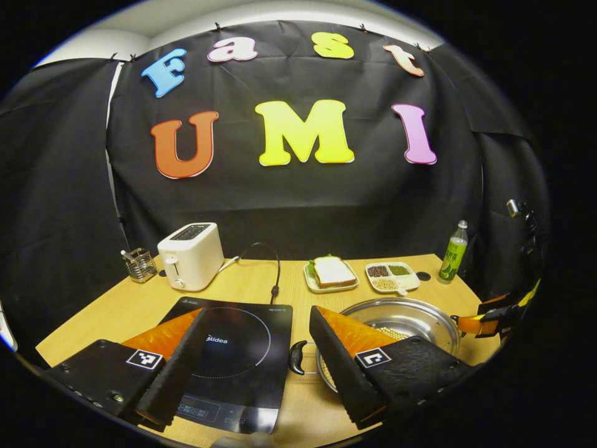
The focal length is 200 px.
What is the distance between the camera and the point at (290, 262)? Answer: About 67.1 centimetres
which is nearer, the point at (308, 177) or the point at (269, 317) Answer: The point at (269, 317)
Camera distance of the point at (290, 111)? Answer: About 63.9 centimetres
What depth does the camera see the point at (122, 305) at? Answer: About 34.1 centimetres
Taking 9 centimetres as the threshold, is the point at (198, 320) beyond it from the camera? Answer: Yes
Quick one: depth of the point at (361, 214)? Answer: About 74.2 centimetres
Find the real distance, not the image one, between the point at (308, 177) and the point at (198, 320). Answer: About 65.9 centimetres
